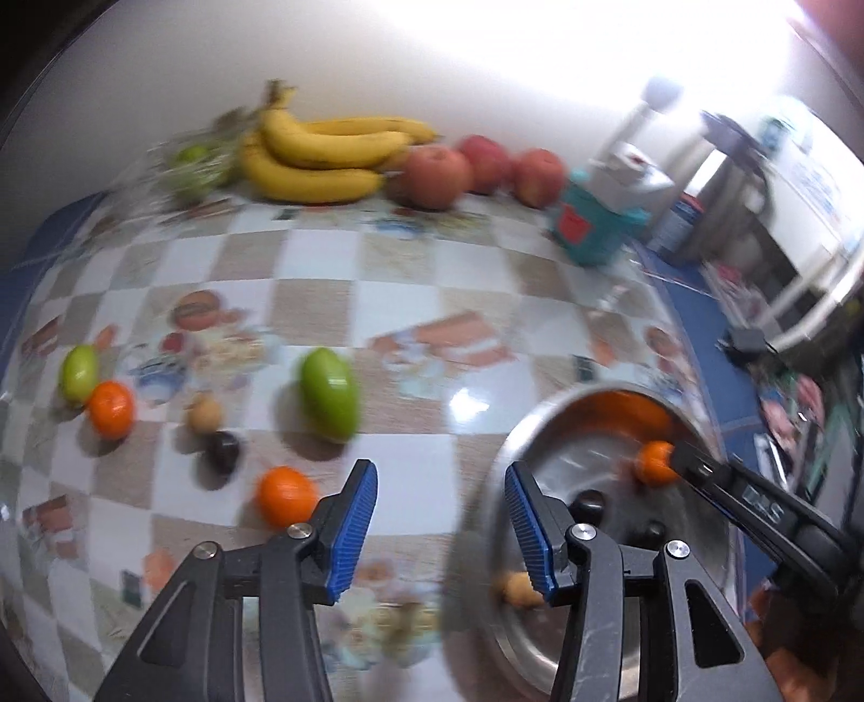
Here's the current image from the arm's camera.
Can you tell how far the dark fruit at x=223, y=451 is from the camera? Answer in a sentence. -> The camera is separated from the dark fruit at x=223, y=451 by 0.155 metres.
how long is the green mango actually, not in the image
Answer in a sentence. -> Based on the photo, the length of the green mango is estimated at 0.055 metres.
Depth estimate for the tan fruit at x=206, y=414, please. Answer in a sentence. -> Relative to the camera, the tan fruit at x=206, y=414 sits at a depth of 0.160 metres.
